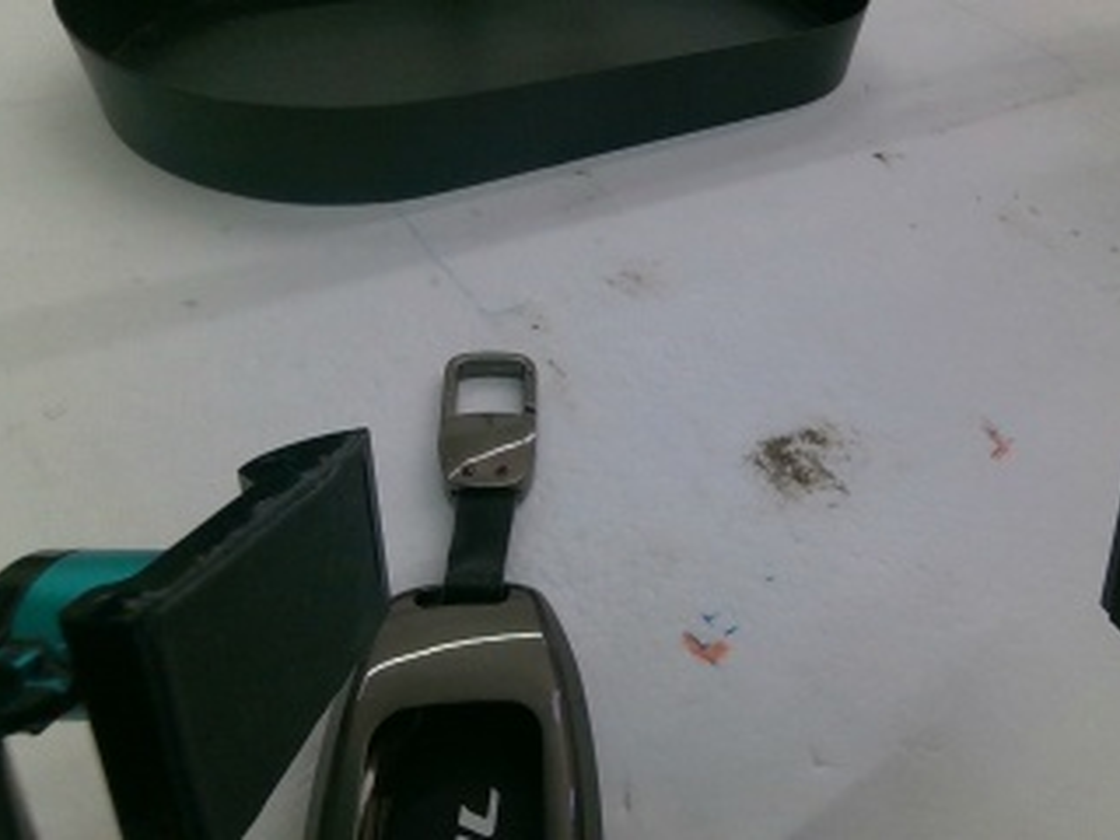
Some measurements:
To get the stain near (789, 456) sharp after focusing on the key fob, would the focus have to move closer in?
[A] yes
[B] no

B

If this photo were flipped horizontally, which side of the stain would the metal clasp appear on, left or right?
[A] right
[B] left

A

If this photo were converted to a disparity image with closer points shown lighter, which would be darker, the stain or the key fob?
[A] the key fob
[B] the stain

B

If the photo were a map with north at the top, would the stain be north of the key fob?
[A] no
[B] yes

B

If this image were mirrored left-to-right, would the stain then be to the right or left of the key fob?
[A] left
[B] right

A

